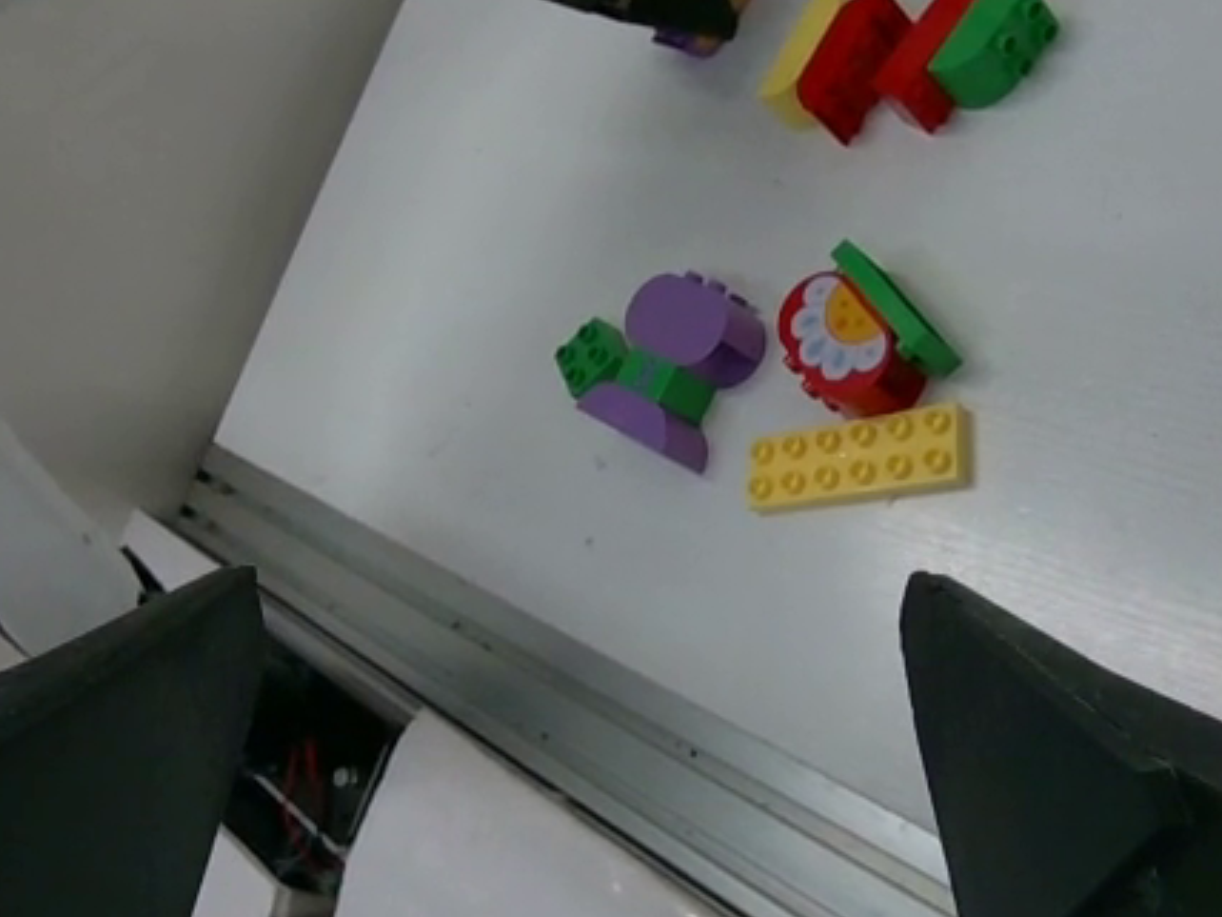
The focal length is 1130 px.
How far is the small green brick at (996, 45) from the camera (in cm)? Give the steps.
Real span ≈ 3.5 cm
Endpoints: (963, 20), (1029, 70)
Span in pixels = √((1029 − 963)² + (70 − 20)²) = 83 px
Depth = focal length × real span / span in pixels = 1130 × 3.5 / 83 = 47.7 cm
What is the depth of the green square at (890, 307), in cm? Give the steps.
Real span ≈ 6.9 cm
Endpoints: (837, 246), (948, 373)
Span in pixels = √((948 − 837)² + (373 − 246)²) = 169 px
Depth = focal length × real span / span in pixels = 1130 × 6.9 / 169 = 46.1 cm
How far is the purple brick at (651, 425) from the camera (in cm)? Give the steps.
Real span ≈ 6.2 cm
Endpoints: (592, 392), (707, 456)
Span in pixels = √((707 − 592)² + (456 − 392)²) = 132 px
Depth = focal length × real span / span in pixels = 1130 × 6.2 / 132 = 53.1 cm
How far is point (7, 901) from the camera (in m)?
0.088
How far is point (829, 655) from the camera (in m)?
0.441
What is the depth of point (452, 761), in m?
0.549
